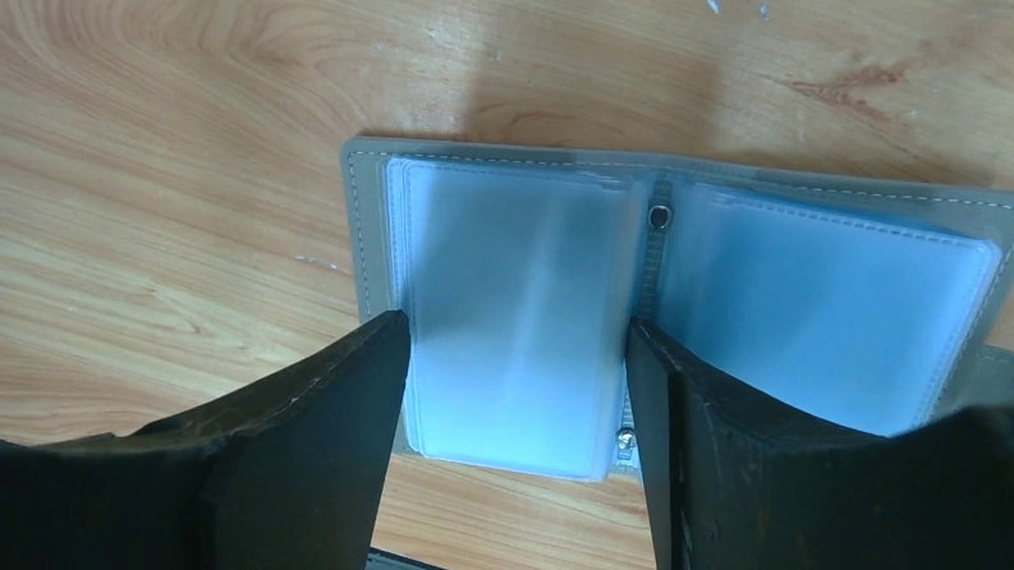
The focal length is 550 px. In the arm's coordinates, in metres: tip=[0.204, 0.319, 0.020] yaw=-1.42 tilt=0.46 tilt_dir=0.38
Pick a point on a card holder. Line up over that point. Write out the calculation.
Card holder: pixel (826, 281)
Spot straight below the gripper: (514, 326)
Gap right in the image ≈ 0.074 m
Gap up in the image ≈ 0.021 m
Image right, in the arm's axes = (cos(yaw), sin(yaw)) = (cos(-1.42), sin(-1.42)) = (0.150, -0.989)
Image up, in the arm's axes = (-sin(yaw), cos(yaw)) = (0.989, 0.150)
Move = gap right × image right + gap up × image up = 0.074 × (0.150, -0.989) + 0.021 × (0.989, 0.150) = (0.032, -0.070) m
Goal = tip + move = (0.204, 0.319) + (0.032, -0.070) = (0.236, 0.249) m
Length of the move = √(0.032² + (-0.070)²) = 0.077 m
Already lined up (within 0.02 m)? 0.077 ≥ 0.02, so no
